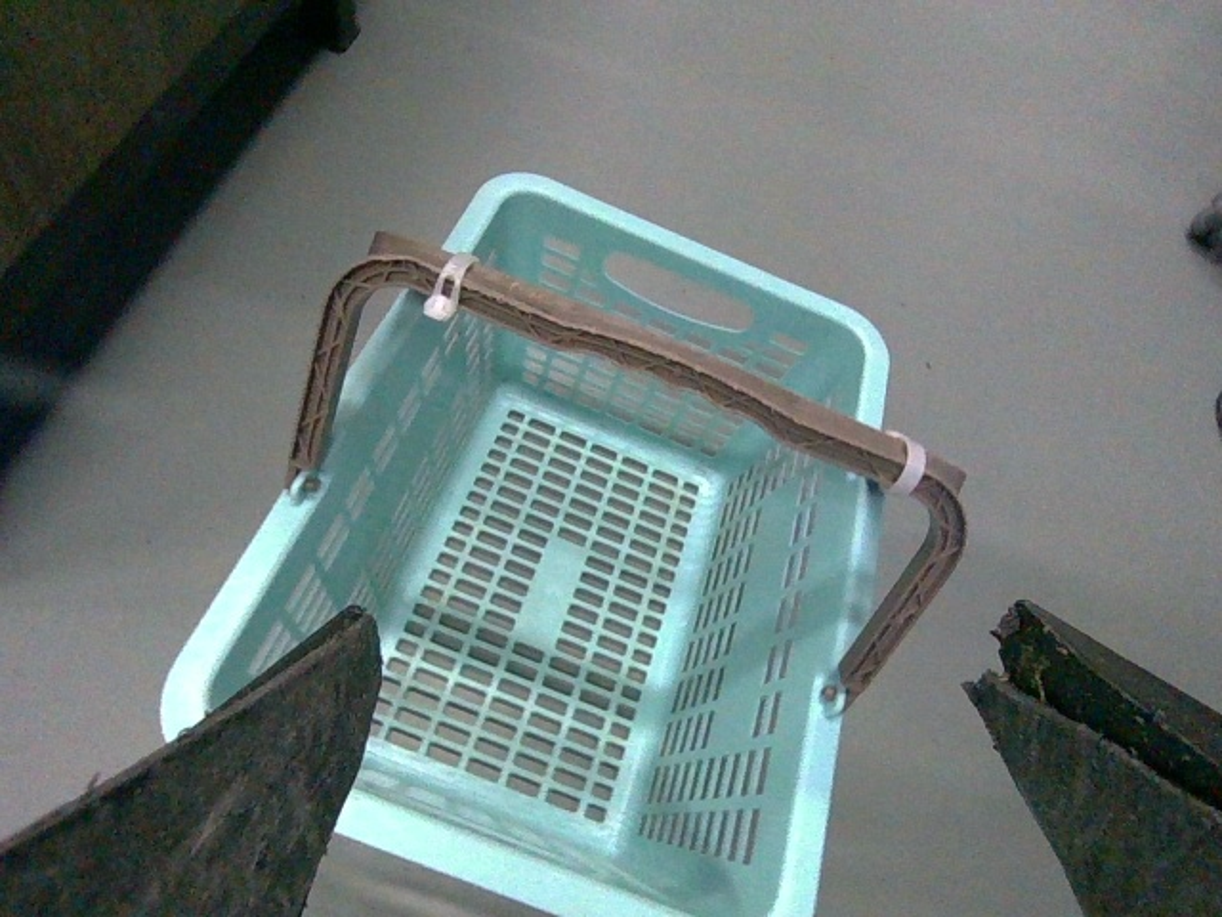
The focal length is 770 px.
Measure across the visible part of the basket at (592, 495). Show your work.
Physical span ≈ 27.2 cm
Edges: (295, 443), (864, 685)
Span in the image = √((864 − 295)² + (685 − 443)²) = 618 px
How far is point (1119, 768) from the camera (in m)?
0.077
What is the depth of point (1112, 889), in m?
0.076
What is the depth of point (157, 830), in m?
0.060
